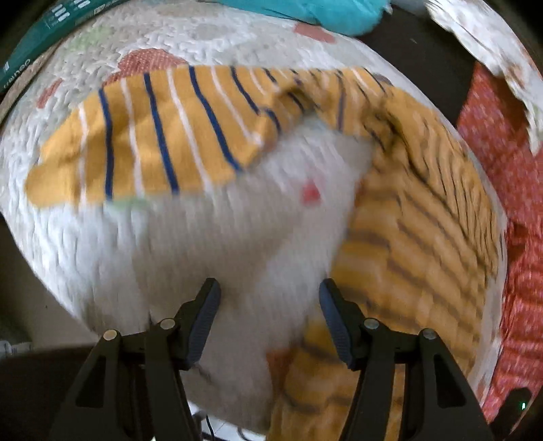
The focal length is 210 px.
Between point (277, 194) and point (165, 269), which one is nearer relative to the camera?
point (165, 269)

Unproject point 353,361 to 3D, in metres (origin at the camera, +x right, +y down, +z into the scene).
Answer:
(0.030, 0.048, 0.060)

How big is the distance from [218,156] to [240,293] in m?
0.091

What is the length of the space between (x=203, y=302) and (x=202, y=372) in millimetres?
68

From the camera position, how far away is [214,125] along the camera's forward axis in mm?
137

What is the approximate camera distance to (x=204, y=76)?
0.472 ft

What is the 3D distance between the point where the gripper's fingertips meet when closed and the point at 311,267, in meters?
0.030

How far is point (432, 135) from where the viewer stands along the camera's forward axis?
0.762ft

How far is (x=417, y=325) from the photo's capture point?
0.142 m

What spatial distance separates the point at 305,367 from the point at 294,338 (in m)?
0.023

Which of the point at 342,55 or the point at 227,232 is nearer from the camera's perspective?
the point at 227,232

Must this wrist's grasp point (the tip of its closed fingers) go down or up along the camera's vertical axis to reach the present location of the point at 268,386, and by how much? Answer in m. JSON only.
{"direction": "down", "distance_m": 0.079}

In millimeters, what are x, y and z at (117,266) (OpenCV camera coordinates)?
(-97, 24, 106)

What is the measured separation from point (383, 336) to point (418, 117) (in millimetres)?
301

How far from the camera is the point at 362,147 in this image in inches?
7.59

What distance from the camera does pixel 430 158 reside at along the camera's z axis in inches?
8.10

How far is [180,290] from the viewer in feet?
0.373

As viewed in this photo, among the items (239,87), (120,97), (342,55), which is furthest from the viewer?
(342,55)

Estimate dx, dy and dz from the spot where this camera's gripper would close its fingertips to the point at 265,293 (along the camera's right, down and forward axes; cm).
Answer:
(-0.3, 0.6, -0.4)

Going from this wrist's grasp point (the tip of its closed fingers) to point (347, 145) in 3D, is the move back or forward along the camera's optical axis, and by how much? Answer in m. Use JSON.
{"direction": "forward", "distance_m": 0.056}

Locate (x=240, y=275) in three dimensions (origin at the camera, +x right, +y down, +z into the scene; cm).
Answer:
(-1.8, 2.9, 12.5)

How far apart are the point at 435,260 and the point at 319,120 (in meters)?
0.192

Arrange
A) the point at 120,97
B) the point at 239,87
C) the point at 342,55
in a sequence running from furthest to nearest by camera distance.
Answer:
1. the point at 342,55
2. the point at 239,87
3. the point at 120,97

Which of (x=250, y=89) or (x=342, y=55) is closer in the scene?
(x=250, y=89)

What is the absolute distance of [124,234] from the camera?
0.360 ft

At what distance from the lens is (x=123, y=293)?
4.10 inches

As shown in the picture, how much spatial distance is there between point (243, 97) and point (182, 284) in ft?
0.515
